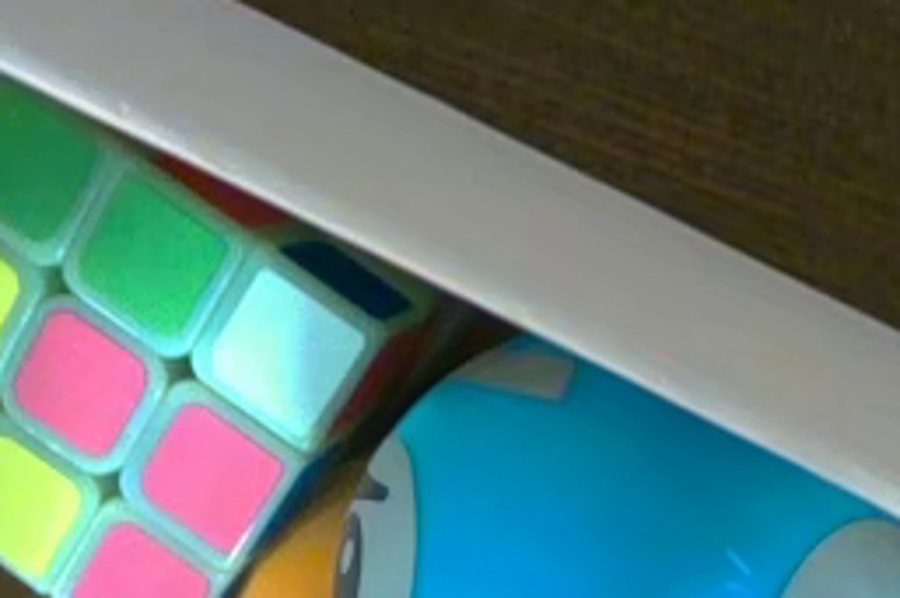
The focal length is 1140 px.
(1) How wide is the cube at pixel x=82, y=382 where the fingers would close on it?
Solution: Approx. 1.9 centimetres.
